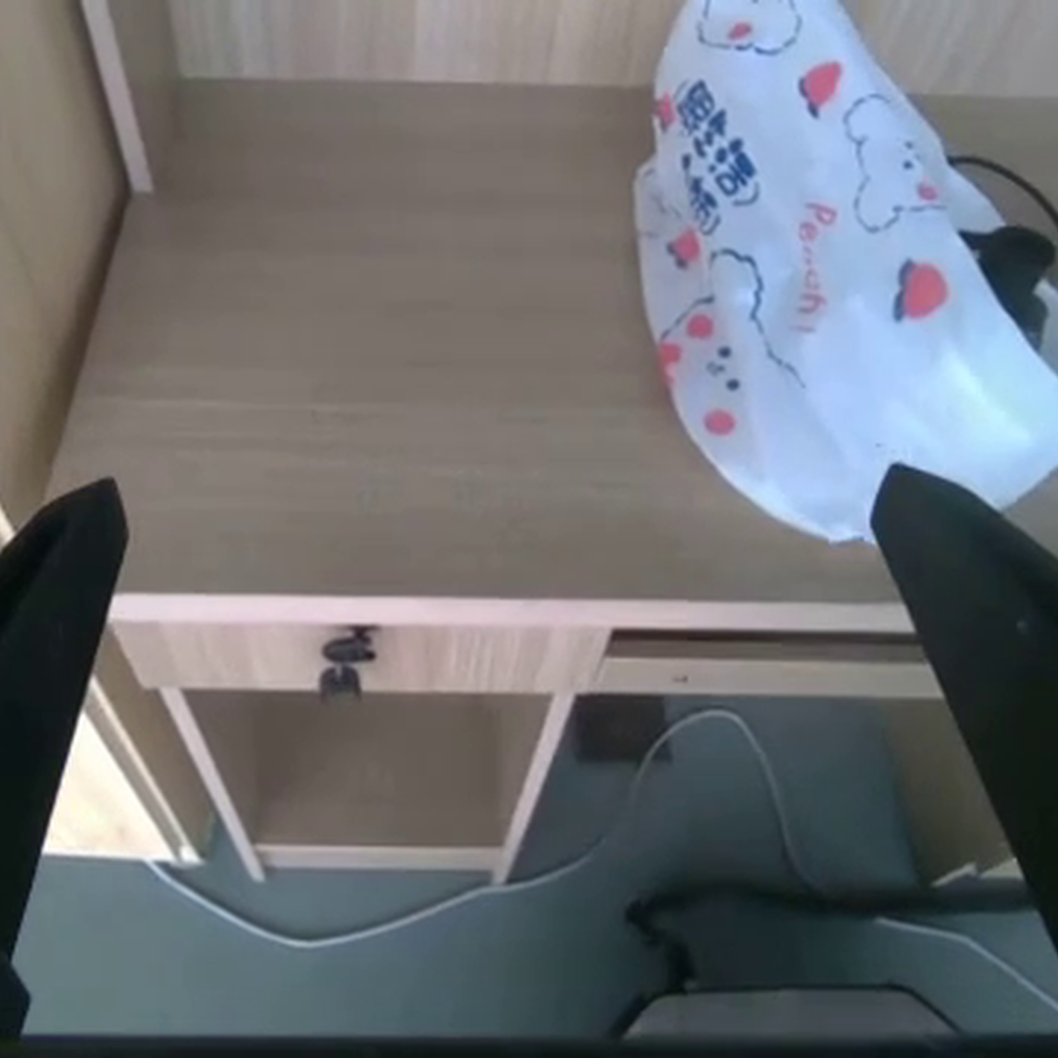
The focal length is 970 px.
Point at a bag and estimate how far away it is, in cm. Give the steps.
Location: (853, 365)
Endpoints: (660, 355), (943, 200)
Apparent span = √((943 − 660)² + (355 − 200)²) = 323 px
Physical span ≈ 15.7 cm
Distance = focal length × physical span ÷ apparent span = 970 × 15.7 ÷ 323 = 47.1 cm
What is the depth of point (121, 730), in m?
0.776
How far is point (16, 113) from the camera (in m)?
0.513
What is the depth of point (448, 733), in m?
1.068
